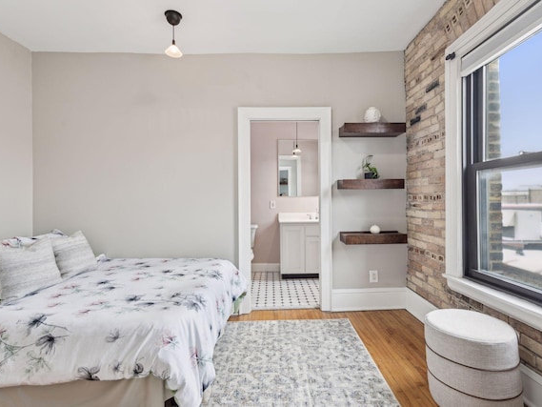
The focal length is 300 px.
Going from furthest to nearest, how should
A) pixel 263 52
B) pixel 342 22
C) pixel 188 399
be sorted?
pixel 263 52 > pixel 342 22 > pixel 188 399

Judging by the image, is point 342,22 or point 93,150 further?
point 93,150

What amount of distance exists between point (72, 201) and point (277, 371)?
2.58 m

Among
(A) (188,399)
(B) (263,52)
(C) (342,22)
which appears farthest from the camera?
(B) (263,52)

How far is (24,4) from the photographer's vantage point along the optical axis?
2.33 meters

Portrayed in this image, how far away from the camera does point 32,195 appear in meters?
3.04

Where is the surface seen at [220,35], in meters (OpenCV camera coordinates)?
(-0.46, -1.53, 2.72)

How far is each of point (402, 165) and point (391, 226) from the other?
65cm

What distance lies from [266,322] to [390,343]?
110cm

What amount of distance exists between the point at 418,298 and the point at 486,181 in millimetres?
1328

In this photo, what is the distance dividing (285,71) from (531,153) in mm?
2224

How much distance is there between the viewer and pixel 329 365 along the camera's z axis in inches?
82.3

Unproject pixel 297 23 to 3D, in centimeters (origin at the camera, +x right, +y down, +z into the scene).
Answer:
(23, -154, 254)

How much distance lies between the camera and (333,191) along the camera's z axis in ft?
10.2

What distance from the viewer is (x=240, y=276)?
2773mm

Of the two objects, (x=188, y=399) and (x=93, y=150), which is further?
(x=93, y=150)

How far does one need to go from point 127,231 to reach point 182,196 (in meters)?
0.66

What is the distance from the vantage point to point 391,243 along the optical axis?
116 inches

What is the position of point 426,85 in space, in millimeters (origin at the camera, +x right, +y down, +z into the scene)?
(1408, -1070, 2666)

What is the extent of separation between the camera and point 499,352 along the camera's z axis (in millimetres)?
1465

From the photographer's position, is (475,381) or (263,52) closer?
(475,381)

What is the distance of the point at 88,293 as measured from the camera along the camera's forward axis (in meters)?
1.92

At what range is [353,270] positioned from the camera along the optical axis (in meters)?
3.13
